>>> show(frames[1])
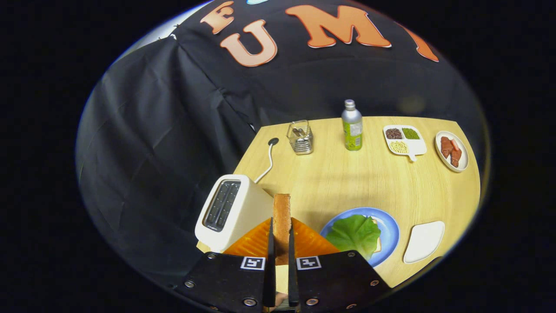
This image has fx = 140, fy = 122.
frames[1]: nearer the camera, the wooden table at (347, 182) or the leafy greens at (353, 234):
The leafy greens
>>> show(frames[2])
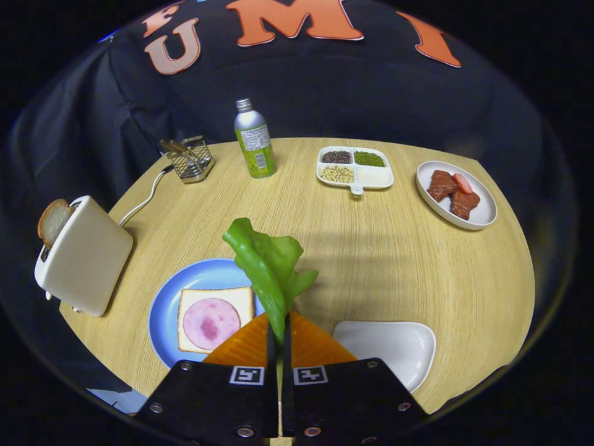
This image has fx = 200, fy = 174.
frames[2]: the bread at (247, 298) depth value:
9 in
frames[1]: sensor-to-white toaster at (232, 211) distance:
11 in
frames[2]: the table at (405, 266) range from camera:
10 in
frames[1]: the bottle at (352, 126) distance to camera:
15 in
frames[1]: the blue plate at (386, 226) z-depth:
9 in
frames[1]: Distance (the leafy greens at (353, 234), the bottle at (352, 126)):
13 in
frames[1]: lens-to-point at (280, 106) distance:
32 in
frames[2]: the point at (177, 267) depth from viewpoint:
12 in
